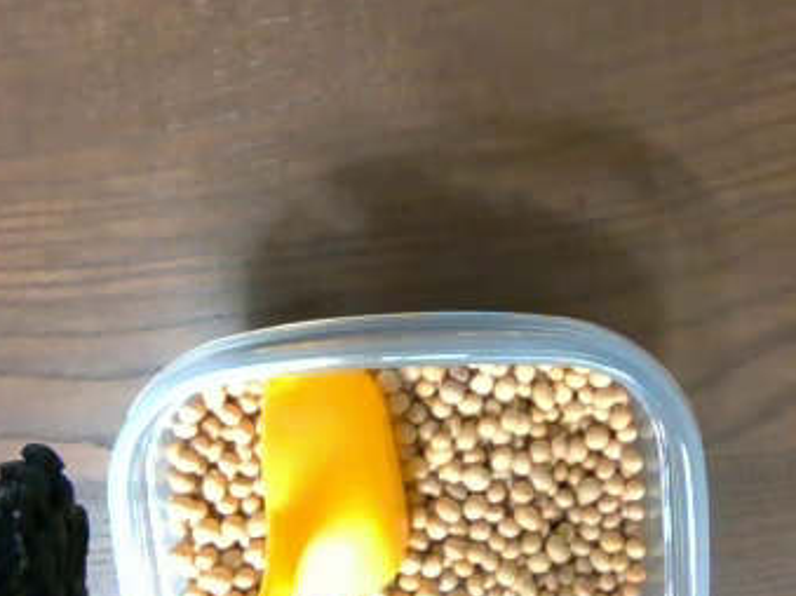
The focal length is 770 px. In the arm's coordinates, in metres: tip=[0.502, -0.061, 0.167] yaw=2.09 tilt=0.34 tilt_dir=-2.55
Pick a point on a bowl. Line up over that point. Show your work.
Bowl: pixel (400, 341)
Spot straight below the gripper: (443, 320)
Offset right in the picture ≈ -0.012 m
Offset up in the picture ≈ -0.006 m
Picture right, in the arm's axes = (cos(yaw), sin(yaw)) = (cos(2.09), sin(2.09)) = (-0.496, 0.868)
Picture up, in the arm's axes = (-sin(yaw), cos(yaw)) = (-0.868, -0.496)
Move = offset right × picture right + offset up × picture up = -0.012 × (-0.496, 0.868) + (-0.006) × (-0.868, -0.496) = (0.011, -0.007) m
New position = tip + move = (0.502, -0.061) + (0.011, -0.007) = (0.513, -0.068) m
Length of the move = √(0.011² + (-0.007)²) = 0.013 m
Already lined up (within 0.02 m)? 0.013 < 0.02, so yes
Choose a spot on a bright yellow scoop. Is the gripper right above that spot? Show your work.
Bright yellow scoop: pixel (332, 477)
Spot straight below the gripper: (443, 320)
Offset right in the picture ≈ -0.028 m
Offset up in the picture ≈ -0.039 m
Picture right, in the arm's axes = (cos(yaw), sin(yaw)) = (cos(2.09), sin(2.09)) = (-0.496, 0.868)
Picture up, in the arm's axes = (-sin(yaw), cos(yaw)) = (-0.868, -0.496)
Move = offset right × picture right + offset up × picture up = -0.028 × (-0.496, 0.868) + (-0.039) × (-0.868, -0.496) = (0.048, -0.005) m
New position = tip + move = (0.502, -0.061) + (0.048, -0.005) = (0.550, -0.066) m
Length of the move = √(0.048² + (-0.005)²) = 0.048 m
Lined up (within 0.02 m)? 0.048 ≥ 0.02, so no
